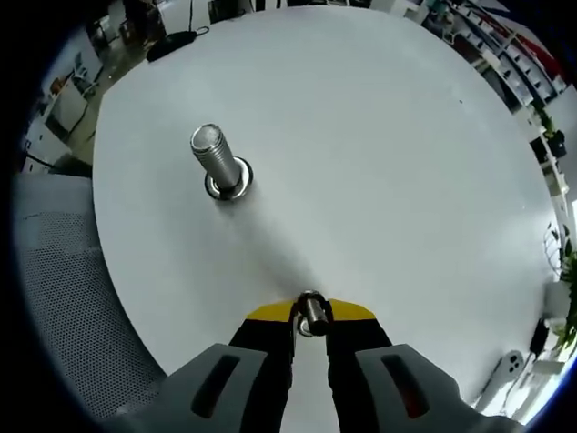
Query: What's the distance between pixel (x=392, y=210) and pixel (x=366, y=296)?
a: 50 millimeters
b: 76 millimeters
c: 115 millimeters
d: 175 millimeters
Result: b
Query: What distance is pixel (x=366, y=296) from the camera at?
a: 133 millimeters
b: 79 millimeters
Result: a
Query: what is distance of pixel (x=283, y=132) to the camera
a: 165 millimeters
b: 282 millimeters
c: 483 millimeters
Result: a
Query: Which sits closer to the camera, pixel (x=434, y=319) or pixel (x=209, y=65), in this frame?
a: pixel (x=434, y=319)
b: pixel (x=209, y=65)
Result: a
